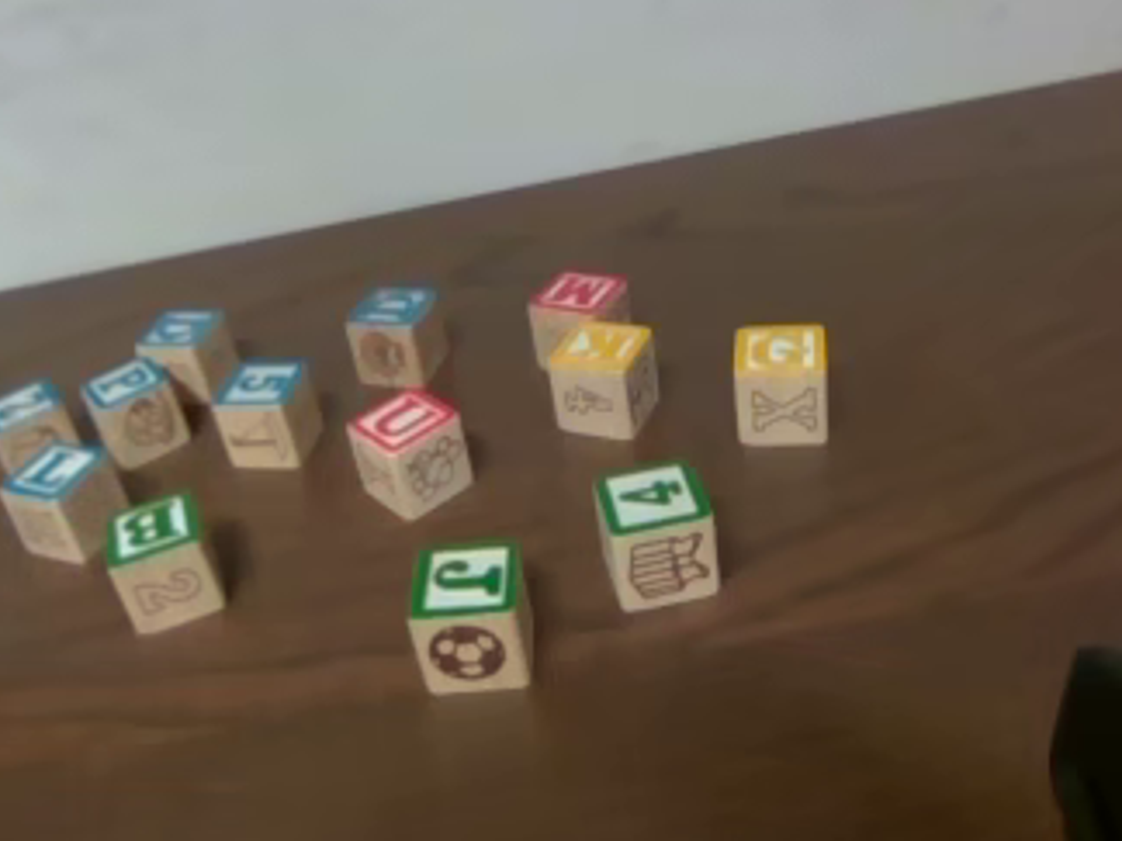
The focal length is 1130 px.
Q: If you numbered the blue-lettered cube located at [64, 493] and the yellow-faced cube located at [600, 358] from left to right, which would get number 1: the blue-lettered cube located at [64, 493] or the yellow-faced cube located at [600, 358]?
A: the blue-lettered cube
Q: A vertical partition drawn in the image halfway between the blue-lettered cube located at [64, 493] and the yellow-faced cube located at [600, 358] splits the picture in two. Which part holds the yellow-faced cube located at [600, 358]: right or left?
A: right
